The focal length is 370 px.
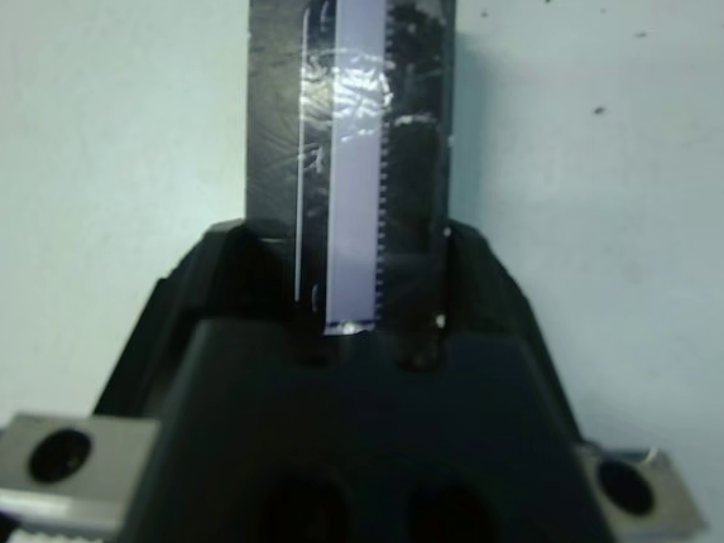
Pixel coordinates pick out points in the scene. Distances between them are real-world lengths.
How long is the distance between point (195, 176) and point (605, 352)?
16.0 cm

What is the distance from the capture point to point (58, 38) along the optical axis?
15.5 cm

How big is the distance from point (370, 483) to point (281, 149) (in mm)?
77

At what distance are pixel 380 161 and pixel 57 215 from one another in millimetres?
139

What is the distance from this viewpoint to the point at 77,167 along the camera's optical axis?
0.477 ft

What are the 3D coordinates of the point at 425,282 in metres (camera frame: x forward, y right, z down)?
(0.093, 0.015, 0.003)

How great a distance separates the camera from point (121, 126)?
0.479 ft

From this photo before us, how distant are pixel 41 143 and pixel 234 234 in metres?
0.130

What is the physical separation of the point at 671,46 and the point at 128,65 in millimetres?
213

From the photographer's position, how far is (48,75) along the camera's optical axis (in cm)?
15.3

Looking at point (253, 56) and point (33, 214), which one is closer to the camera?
point (253, 56)

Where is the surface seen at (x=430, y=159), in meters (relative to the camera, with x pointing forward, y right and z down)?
(0.091, 0.017, -0.027)

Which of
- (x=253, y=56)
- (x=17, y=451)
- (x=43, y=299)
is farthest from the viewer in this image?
(x=43, y=299)

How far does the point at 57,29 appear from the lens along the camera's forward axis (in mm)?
155

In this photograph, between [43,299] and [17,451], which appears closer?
[17,451]

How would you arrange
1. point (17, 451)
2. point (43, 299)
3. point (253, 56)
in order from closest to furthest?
point (17, 451) < point (253, 56) < point (43, 299)

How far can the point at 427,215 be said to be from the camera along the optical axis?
3.63 inches

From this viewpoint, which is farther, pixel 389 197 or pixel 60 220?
pixel 60 220

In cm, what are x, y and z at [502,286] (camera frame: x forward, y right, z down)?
(8.4, 3.0, 0.3)

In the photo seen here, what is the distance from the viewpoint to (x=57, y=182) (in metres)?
0.145

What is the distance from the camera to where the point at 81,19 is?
155mm

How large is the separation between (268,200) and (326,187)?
1.5 centimetres

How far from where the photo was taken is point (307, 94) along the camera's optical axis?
9.2 centimetres
